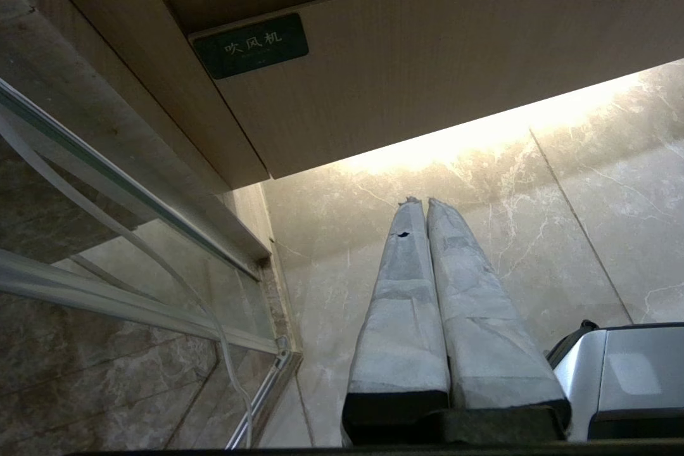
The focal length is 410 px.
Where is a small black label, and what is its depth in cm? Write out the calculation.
Position in the image: (237, 51)
Edges: (202, 60), (304, 33)
Apparent span = sqrt((304 - 202)^2 + (60 - 33)^2) = 106 px
Actual span: about 9.7 cm
Depth = focal length * actual span / apparent span = 410 * 9.7 / 106 = 37.5 cm
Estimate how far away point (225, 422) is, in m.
0.65
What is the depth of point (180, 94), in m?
0.41
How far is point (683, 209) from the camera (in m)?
0.79
